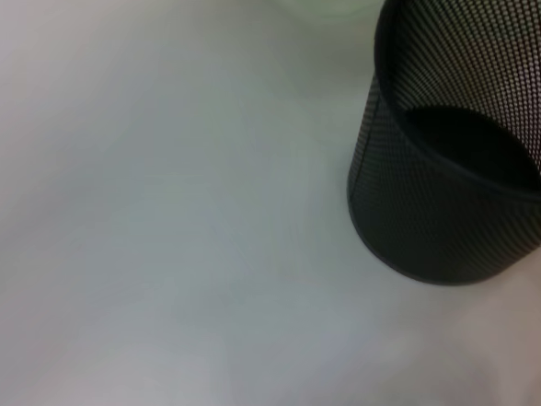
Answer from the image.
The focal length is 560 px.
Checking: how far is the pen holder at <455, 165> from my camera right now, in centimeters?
Around 13.6 cm.

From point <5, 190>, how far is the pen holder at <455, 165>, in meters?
approx 0.197 m

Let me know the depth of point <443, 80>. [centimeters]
Point <443, 80> sits about 22.8 cm away.

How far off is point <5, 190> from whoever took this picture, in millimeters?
About 247 mm from the camera.

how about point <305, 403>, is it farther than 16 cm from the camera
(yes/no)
Yes

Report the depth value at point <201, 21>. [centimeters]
Roughly 27.6 cm from the viewpoint.

